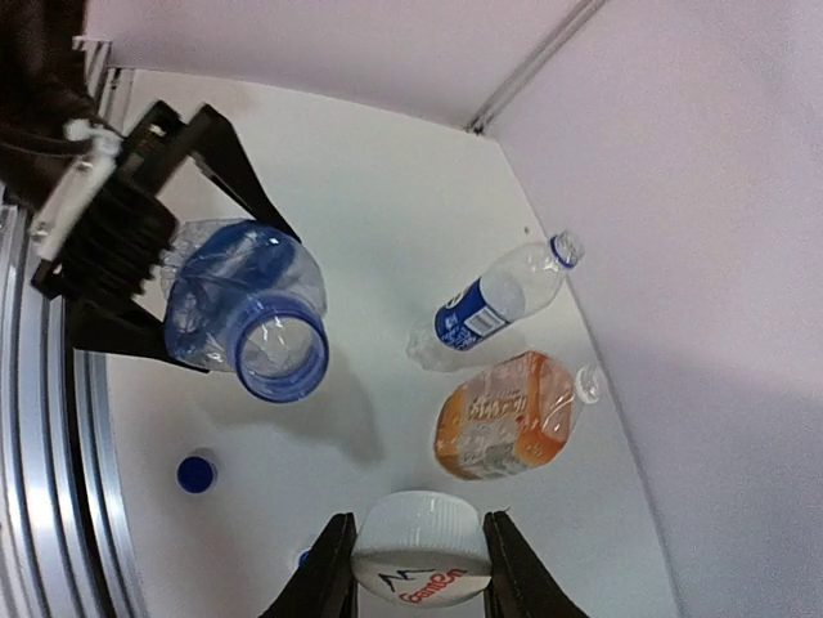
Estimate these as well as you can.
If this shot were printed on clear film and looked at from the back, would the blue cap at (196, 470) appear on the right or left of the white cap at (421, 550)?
Right
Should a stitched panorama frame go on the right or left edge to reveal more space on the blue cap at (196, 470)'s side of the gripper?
Left
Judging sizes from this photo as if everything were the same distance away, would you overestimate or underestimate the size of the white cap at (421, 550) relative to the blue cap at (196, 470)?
Overestimate
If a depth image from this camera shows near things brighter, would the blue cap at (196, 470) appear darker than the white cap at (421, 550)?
Yes
